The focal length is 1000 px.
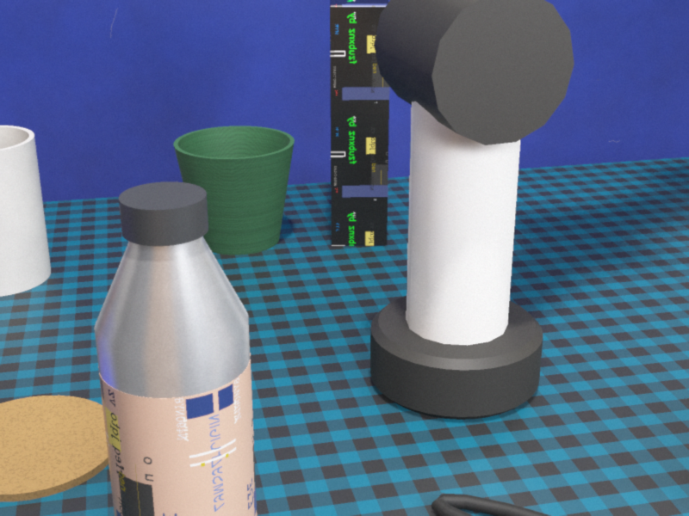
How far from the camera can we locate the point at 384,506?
1.454ft

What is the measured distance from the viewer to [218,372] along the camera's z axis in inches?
13.74

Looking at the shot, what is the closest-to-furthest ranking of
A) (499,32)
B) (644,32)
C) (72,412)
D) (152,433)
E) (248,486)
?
(152,433), (248,486), (499,32), (72,412), (644,32)

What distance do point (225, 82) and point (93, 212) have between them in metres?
0.23

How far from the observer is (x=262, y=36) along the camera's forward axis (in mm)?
948

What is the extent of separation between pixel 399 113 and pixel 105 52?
29.2cm

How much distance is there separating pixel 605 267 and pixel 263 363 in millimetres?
265

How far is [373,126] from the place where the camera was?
694mm

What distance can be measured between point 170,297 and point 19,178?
0.33 m

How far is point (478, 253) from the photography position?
492 millimetres

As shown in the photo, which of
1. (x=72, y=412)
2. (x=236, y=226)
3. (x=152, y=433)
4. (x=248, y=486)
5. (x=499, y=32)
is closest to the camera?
(x=152, y=433)

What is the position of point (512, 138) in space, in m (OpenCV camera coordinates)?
(0.078, -0.055, 0.461)

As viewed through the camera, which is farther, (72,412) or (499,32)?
(72,412)

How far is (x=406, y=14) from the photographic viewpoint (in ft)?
1.55

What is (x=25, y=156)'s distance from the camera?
634mm

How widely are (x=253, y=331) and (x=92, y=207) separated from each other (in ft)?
0.88

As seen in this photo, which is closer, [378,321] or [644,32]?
[378,321]

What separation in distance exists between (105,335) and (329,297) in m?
0.31

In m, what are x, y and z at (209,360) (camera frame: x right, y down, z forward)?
(-0.047, 0.036, 0.345)

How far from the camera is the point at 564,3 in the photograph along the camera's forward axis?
3.283ft

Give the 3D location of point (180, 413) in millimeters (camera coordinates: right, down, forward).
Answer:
(-57, 54, 347)

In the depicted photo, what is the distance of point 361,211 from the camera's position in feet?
2.36

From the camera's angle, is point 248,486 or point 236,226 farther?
point 236,226
